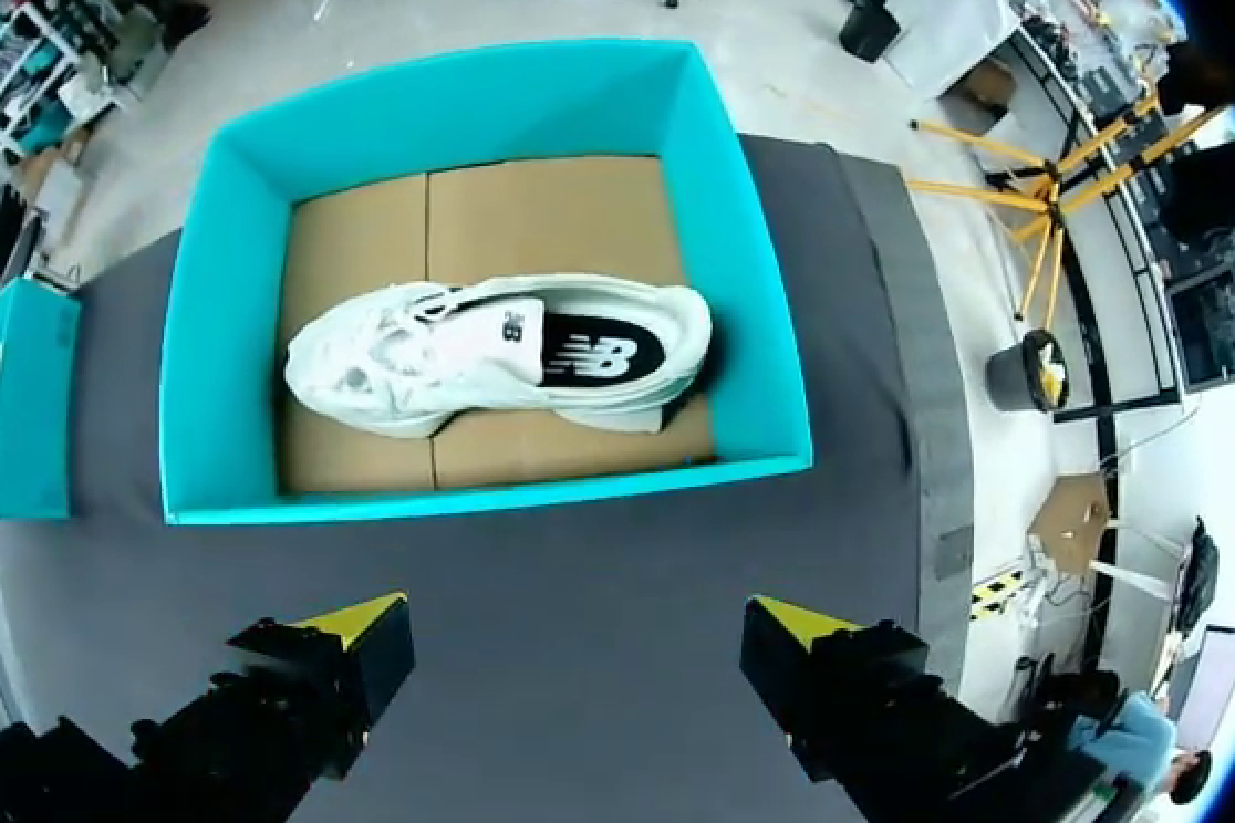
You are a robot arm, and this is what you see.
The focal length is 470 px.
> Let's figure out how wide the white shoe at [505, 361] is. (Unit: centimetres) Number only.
7.5
